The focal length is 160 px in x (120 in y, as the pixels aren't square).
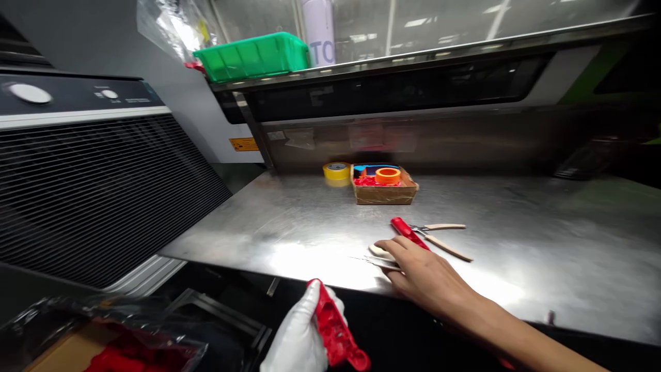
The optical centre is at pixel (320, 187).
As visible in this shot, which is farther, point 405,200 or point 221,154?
point 221,154

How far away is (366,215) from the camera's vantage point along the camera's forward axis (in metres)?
0.433

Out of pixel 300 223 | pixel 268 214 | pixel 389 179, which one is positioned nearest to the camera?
pixel 300 223

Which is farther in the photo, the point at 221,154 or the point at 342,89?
the point at 221,154

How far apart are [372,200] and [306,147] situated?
38.7 cm

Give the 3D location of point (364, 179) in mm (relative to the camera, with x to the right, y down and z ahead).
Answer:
(157, -38, 592)

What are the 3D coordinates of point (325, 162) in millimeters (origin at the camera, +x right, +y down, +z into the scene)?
(19, -145, 721)

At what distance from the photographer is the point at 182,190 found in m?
0.664

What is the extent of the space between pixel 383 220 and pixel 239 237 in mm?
360

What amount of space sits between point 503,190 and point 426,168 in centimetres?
22.4

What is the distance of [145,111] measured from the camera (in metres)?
0.530

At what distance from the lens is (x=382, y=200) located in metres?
0.453

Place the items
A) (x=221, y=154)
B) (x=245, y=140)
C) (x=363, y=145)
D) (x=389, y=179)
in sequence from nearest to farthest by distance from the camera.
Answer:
(x=389, y=179)
(x=363, y=145)
(x=245, y=140)
(x=221, y=154)

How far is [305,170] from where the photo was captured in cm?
75.8

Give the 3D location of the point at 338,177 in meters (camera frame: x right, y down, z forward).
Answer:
(0.071, -0.048, 0.637)

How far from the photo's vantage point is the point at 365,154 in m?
0.645

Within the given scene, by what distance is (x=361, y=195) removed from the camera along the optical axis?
453mm

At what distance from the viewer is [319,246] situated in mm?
355

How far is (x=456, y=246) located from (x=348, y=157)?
0.502 m

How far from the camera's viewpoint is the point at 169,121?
2.063ft

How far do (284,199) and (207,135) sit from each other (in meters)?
0.683

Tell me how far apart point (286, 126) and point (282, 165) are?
0.216 metres

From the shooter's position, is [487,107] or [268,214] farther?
[487,107]
